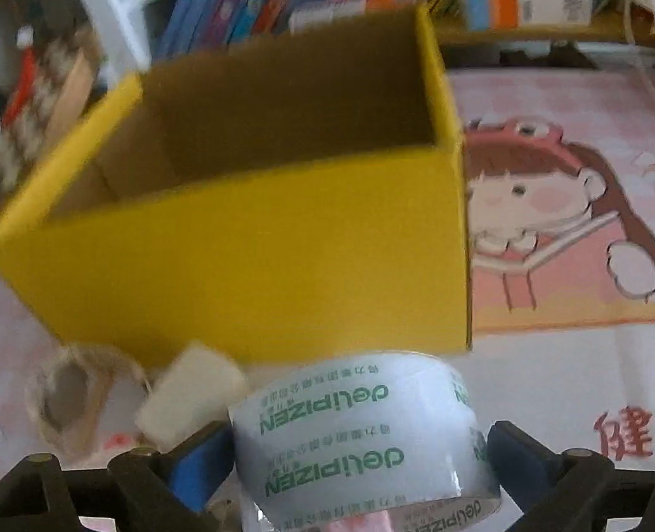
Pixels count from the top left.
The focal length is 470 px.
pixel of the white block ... (191, 393)
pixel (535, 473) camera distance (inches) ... 3.7
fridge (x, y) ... Not visible
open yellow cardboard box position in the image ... (261, 235)
